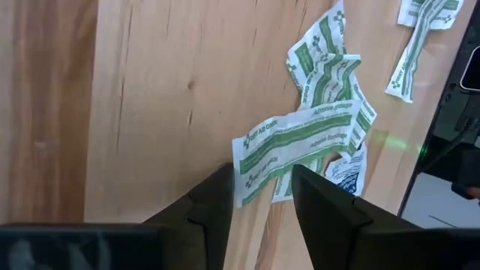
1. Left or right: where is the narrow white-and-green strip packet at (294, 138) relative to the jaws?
My answer: right.
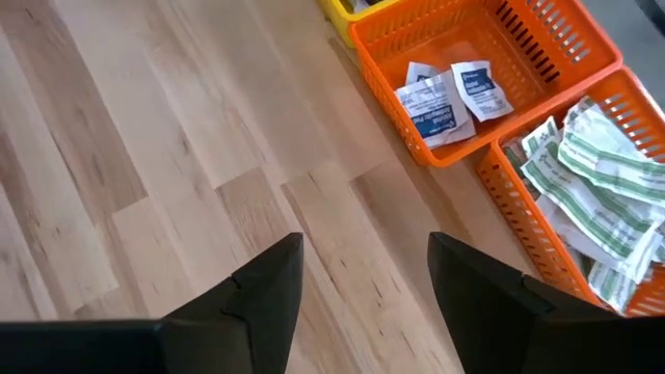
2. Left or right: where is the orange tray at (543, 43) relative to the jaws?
My answer: right.
